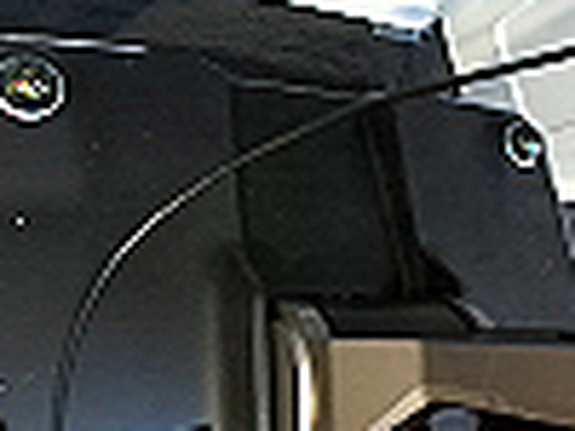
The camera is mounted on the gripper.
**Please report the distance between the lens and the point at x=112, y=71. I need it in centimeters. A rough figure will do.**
Approximately 46 centimeters.

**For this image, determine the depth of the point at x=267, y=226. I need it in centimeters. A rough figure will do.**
Approximately 50 centimeters.

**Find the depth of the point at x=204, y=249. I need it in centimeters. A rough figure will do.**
Approximately 44 centimeters.

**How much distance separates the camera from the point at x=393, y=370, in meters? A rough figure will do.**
Approximately 0.28 meters.

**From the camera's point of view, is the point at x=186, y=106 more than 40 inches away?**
No.

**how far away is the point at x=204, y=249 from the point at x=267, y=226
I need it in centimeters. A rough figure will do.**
Approximately 8 centimeters.

